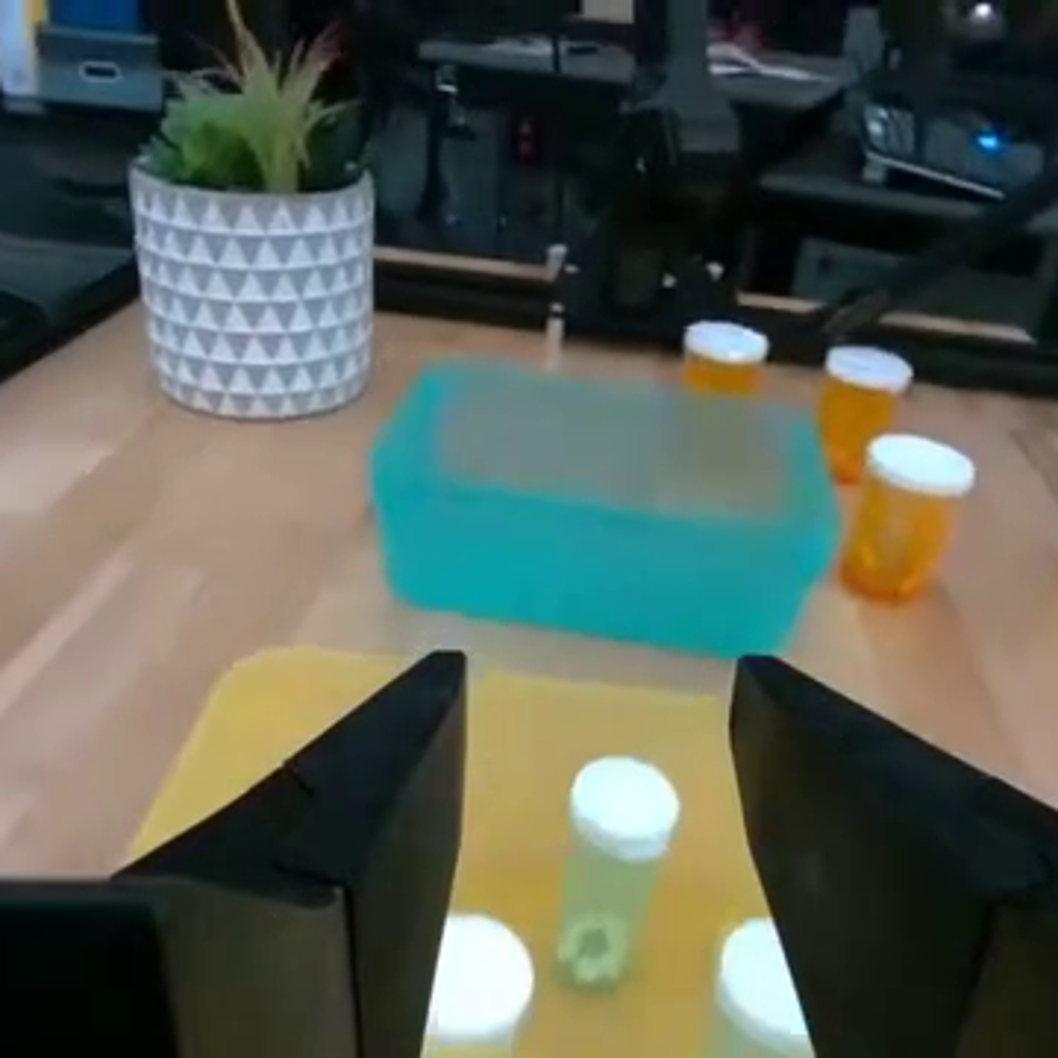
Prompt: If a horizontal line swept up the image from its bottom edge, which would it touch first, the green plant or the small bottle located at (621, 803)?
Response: The small bottle

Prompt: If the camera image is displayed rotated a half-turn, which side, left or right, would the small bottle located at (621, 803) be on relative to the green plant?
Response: Left

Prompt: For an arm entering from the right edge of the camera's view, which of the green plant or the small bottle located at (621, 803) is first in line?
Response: The small bottle

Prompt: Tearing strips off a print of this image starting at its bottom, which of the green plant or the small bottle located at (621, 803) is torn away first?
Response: The small bottle

